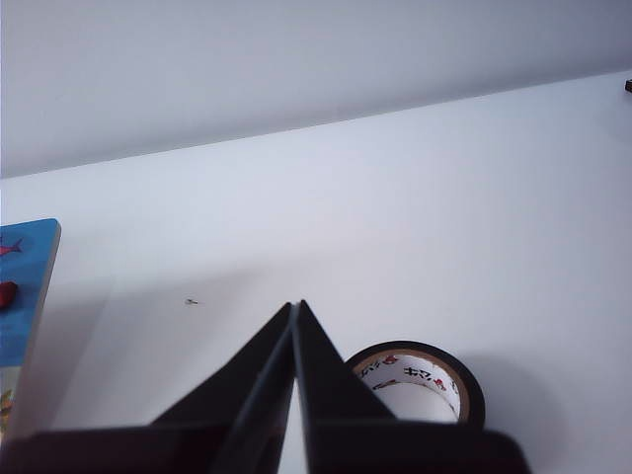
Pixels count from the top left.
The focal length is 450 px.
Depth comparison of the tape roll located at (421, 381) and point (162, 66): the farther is point (162, 66).
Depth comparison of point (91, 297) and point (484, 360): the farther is point (91, 297).
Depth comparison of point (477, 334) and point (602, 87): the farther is point (602, 87).
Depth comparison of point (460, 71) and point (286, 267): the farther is point (460, 71).
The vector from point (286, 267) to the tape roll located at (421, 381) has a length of 5.0 inches.
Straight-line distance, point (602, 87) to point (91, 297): 20.4 inches.
